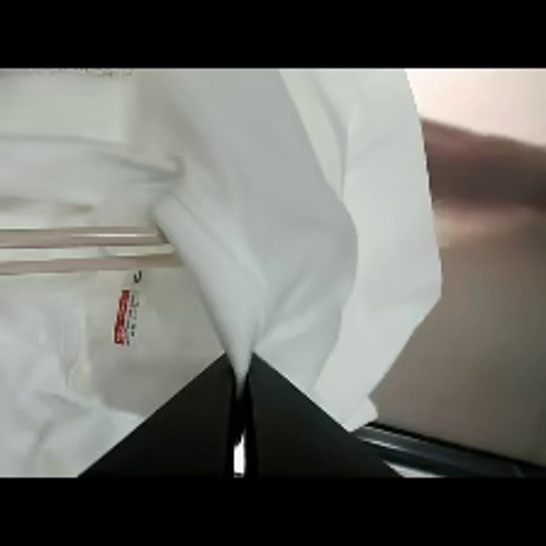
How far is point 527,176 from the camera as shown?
0.36 meters

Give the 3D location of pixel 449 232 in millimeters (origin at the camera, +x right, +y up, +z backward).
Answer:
(143, 47, -377)

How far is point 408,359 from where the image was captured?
1.325 ft

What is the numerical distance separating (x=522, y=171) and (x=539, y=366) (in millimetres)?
139

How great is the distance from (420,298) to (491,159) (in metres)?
0.10

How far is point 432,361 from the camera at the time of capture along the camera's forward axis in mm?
404

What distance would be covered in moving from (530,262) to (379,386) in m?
0.13

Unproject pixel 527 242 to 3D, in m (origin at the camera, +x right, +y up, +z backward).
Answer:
(0.195, 0.041, -0.376)

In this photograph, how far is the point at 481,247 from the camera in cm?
37.9

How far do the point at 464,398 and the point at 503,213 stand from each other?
136 mm

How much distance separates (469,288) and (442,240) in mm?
40

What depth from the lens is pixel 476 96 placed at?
13.95 inches

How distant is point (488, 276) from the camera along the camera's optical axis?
38.4 centimetres

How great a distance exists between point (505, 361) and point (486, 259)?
3.05 inches

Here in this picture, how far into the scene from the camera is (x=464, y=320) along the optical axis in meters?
0.39

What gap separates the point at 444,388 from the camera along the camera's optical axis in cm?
40.9

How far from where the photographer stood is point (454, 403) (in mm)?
411

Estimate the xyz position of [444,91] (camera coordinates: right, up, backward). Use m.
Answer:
(0.131, 0.134, -0.355)
